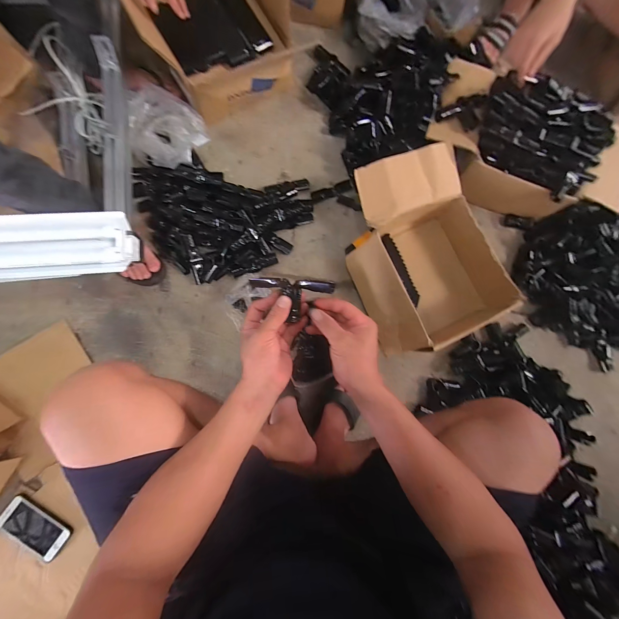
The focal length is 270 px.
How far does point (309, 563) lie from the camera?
0.415m

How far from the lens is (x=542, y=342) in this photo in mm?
822

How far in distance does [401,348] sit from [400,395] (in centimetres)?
14.6

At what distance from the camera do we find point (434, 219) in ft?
2.767

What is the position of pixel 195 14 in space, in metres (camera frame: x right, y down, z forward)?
(-0.283, -0.732, 0.679)

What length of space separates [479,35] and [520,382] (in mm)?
1179

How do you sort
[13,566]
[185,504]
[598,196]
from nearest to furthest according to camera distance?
[185,504] → [13,566] → [598,196]

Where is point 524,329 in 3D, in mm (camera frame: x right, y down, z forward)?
(639, 59, 813)

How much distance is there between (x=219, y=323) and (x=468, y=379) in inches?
27.55

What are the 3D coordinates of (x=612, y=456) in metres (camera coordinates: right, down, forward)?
(0.935, 0.452, 0.845)

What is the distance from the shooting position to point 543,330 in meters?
0.824

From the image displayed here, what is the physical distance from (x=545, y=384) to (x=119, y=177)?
122.3 centimetres

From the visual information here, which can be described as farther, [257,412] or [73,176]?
[73,176]

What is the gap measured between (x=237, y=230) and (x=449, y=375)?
2.329ft

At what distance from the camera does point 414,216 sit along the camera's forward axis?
759 millimetres

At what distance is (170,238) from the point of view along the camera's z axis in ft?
2.448

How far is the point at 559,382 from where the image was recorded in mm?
757

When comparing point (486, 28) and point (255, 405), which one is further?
point (486, 28)

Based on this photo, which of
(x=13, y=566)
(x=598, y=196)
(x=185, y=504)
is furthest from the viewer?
(x=598, y=196)

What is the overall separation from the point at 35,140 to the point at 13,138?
5.8cm

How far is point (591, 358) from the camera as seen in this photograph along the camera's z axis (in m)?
0.852

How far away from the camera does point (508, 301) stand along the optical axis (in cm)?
70.5

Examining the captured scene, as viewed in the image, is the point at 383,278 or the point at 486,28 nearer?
the point at 383,278
